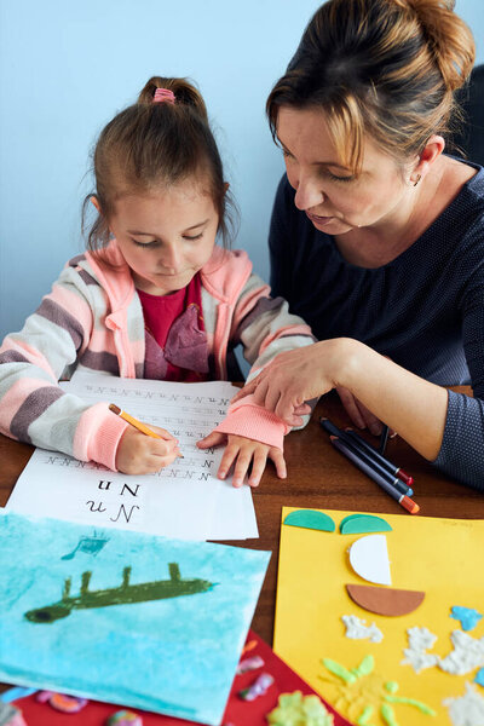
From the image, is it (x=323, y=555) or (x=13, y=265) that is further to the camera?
(x=13, y=265)

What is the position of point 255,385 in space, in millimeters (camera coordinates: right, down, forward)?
(18, 29, 852)

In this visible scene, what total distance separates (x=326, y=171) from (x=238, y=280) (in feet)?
1.04

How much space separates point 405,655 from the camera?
50 cm

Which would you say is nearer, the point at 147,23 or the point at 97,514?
the point at 97,514

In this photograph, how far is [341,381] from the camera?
76 cm

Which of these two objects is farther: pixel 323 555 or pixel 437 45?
pixel 437 45

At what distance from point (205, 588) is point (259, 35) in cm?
147

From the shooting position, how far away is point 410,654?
0.50m

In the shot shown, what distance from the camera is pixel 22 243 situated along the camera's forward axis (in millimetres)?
1778

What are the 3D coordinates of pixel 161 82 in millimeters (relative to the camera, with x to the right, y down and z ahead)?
(-117, -406, 937)

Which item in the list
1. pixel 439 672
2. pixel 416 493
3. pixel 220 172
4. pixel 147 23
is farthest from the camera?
pixel 147 23

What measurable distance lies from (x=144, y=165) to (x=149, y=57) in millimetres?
904

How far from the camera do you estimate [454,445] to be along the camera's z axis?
73 centimetres

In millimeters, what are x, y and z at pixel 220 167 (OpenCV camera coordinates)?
(-30, -280, 928)

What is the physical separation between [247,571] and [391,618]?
0.13m

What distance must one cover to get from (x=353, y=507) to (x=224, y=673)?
0.26m

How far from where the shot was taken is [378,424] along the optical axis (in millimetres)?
823

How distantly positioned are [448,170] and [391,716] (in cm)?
75

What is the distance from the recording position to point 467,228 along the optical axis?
2.91 feet

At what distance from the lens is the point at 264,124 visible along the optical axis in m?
1.72

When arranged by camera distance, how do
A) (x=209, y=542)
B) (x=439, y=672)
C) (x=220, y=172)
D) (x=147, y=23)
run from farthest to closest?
(x=147, y=23)
(x=220, y=172)
(x=209, y=542)
(x=439, y=672)

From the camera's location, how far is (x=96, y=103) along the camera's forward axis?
1633mm
